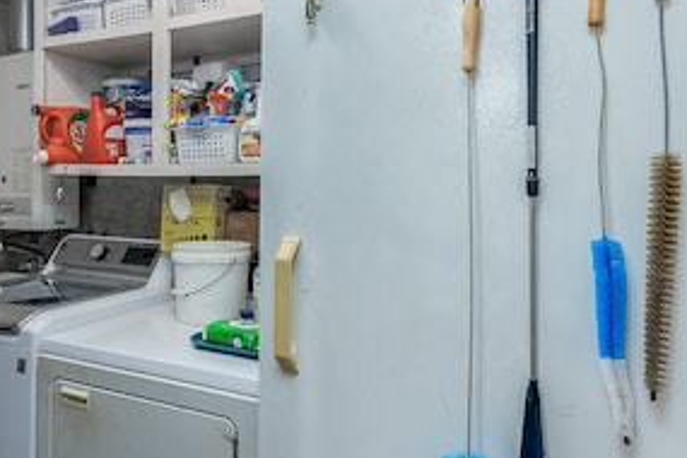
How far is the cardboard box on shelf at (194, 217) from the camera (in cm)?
197.4
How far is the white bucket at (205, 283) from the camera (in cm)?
175.5
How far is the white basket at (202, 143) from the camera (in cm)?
183.8
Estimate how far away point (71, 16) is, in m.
2.133
